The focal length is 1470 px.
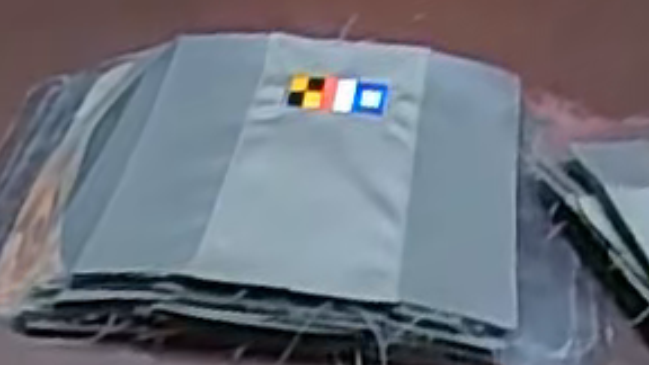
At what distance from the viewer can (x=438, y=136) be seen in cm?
68.1

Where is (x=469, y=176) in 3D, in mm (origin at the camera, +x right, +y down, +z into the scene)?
(63, -2, 644)

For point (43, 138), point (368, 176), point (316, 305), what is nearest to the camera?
point (316, 305)

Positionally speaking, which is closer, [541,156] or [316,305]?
[316,305]

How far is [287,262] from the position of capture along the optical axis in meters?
0.58

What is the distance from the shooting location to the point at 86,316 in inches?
22.63

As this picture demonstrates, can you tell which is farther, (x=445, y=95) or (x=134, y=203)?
(x=445, y=95)

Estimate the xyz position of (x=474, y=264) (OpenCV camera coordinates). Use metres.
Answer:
(0.060, 0.033, 0.586)

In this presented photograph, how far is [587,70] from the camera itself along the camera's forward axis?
2.611ft

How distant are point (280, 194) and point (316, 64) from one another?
0.12 m

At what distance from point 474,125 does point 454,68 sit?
5.9 cm

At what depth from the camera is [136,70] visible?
74.2 cm

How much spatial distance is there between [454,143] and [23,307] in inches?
8.37

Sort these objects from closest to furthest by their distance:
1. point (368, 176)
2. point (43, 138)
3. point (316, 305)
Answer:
point (316, 305) < point (368, 176) < point (43, 138)

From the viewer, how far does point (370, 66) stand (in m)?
0.73

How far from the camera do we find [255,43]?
73.8cm

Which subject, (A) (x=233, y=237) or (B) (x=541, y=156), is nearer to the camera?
(A) (x=233, y=237)

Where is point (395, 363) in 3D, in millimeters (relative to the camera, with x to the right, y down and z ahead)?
(27, 69, 561)

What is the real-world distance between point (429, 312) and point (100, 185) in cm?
16.1

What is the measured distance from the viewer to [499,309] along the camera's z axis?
22.53 inches

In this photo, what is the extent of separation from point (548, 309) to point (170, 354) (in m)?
0.15

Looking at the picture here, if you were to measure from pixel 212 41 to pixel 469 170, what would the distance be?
0.17m

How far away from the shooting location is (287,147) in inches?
26.49
